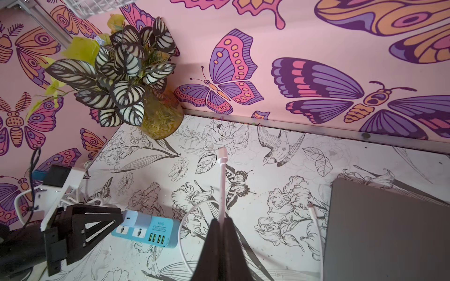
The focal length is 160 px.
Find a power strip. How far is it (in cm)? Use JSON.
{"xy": [144, 228], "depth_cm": 33.7}
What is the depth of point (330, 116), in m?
0.350
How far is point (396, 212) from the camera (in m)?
0.239
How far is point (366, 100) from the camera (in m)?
0.292
